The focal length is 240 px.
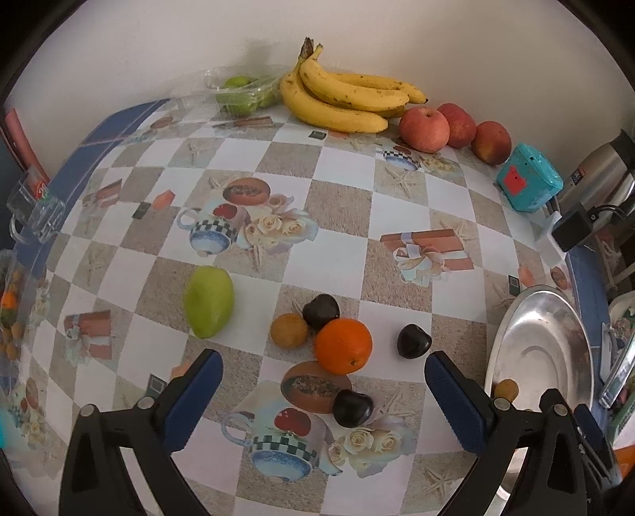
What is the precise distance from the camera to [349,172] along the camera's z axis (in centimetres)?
25.6

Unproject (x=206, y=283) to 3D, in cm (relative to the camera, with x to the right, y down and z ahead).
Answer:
(-8.1, 0.3, 15.9)

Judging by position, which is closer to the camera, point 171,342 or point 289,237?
point 171,342

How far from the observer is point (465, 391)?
2.81 inches

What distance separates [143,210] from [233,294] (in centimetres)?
17.6

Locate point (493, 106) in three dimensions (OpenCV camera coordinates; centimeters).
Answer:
(32.0, -32.3, 28.1)

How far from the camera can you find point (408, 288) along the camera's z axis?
206mm

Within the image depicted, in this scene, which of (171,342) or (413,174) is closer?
(171,342)

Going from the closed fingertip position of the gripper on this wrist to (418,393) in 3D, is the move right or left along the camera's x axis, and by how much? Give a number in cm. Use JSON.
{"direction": "right", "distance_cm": 7.8}

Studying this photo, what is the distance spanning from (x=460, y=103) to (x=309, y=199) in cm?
36.5

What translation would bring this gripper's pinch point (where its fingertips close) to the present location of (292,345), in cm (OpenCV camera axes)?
(-2.0, 1.2, 3.5)

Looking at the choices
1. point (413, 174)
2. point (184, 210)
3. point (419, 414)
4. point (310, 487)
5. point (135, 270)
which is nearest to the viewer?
point (310, 487)

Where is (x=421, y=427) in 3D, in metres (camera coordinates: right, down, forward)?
(0.080, 0.119, 0.158)

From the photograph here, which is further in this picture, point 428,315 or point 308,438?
point 428,315

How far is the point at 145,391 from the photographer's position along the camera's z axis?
15.0cm

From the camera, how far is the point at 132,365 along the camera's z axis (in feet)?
0.514

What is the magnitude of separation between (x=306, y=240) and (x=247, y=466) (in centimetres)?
19.7

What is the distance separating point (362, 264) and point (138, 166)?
1.105 ft

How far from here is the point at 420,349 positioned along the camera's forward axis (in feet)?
0.546

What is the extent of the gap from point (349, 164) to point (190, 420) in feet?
0.916

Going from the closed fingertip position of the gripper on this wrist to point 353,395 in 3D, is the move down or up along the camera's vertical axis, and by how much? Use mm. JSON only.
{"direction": "down", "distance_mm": 43}

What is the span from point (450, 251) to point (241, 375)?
22.6 cm

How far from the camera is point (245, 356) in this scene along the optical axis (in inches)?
6.83

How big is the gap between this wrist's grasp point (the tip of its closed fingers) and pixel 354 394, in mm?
53

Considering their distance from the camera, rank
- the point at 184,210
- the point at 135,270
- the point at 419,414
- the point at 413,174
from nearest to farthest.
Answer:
the point at 419,414 → the point at 135,270 → the point at 184,210 → the point at 413,174

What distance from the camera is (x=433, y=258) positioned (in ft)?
0.724

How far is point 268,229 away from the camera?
220mm
